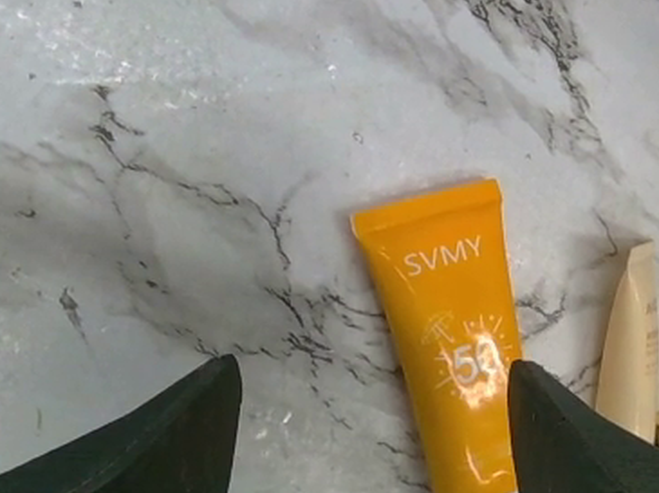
How far are the soft orange tube near (x=450, y=367) and point (x=73, y=242) from each other, in centimetres?
about 10 centimetres

What is the distance between point (x=103, y=275) and point (x=266, y=399), measured point to point, in centimetres?
about 6 centimetres

Range to the soft orange tube near (x=450, y=367), in centimetres?
about 19 centimetres

So how far away from us is point (x=300, y=26) in this picture, in centimetres?
about 19 centimetres

Roughly how far is point (x=300, y=26) from point (x=403, y=371) in the actual scene, in centimetres?
about 10 centimetres

Camera distance of point (x=403, y=371), in centimetres?
about 20 centimetres

Point (x=452, y=378) — depth, in centimetres?
about 19 centimetres

